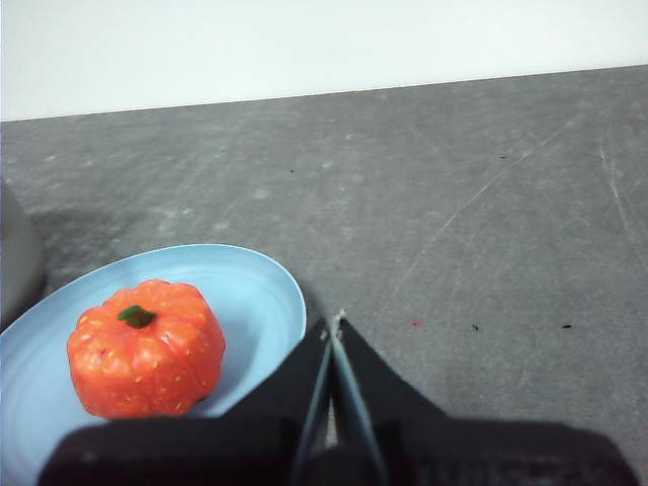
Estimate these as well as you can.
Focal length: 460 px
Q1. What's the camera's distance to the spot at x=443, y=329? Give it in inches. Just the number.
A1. 11.4

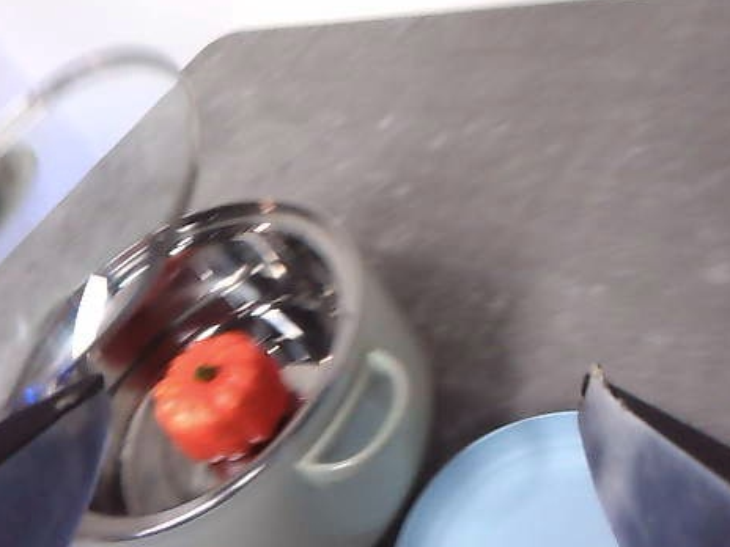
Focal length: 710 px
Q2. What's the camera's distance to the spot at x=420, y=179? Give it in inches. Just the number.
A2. 25.5

